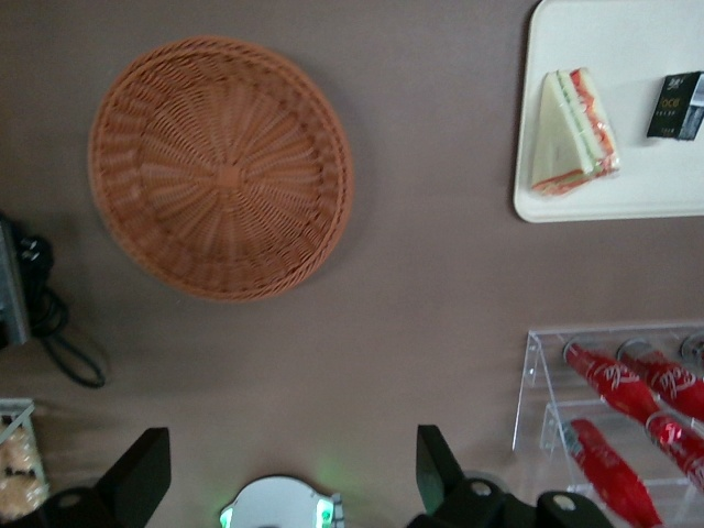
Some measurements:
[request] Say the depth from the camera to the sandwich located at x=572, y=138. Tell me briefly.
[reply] I'd say 47.2 cm.
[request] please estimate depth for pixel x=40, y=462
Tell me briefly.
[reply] Its depth is about 64.6 cm.
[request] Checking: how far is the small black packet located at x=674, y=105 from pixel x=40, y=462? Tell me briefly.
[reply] I'd say 99.7 cm.
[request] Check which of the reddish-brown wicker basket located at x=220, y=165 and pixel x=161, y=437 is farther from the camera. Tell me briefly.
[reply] The reddish-brown wicker basket located at x=220, y=165, it's more distant.
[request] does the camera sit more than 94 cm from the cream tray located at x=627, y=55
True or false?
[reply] false
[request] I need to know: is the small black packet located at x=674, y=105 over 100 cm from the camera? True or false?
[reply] false
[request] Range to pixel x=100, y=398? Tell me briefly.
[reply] 63.6 cm, roughly.
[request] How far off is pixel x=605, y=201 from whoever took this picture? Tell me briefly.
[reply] It's about 57.1 cm away.
